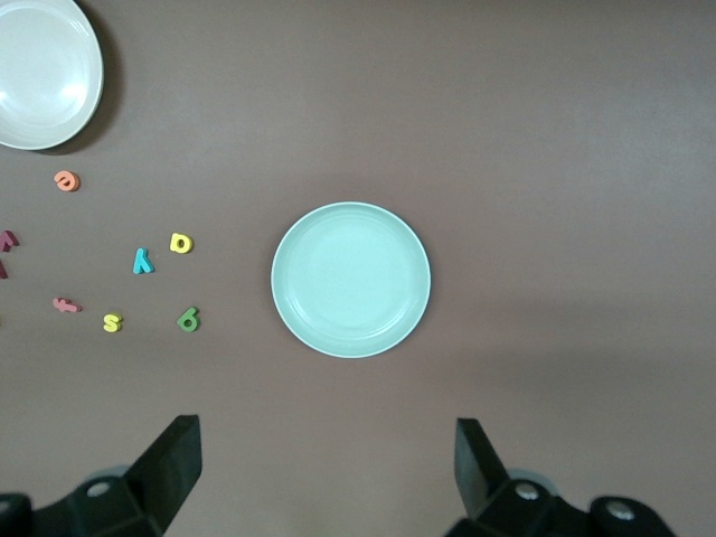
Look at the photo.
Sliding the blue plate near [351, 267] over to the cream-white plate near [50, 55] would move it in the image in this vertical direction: up.
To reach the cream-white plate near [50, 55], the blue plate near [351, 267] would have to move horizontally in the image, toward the left.
